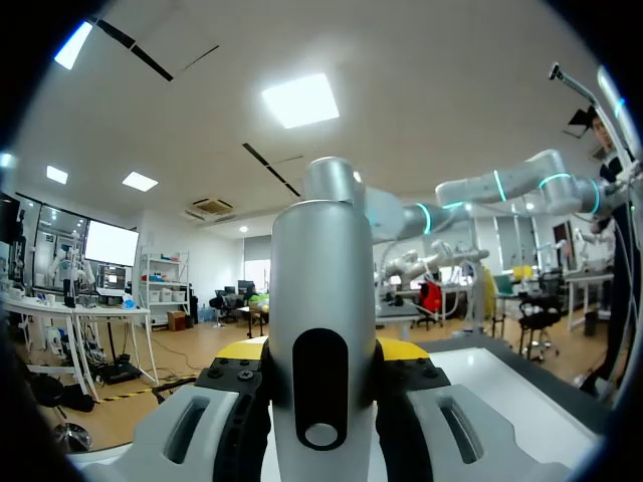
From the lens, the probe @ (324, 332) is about 0.08 metres away.
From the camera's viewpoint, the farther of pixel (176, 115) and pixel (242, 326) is pixel (242, 326).
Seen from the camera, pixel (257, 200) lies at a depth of 3.87 metres.
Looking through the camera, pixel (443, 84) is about 1.32 metres away.
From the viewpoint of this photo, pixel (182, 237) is 4.30 metres away.
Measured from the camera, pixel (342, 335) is 0.08 metres away.
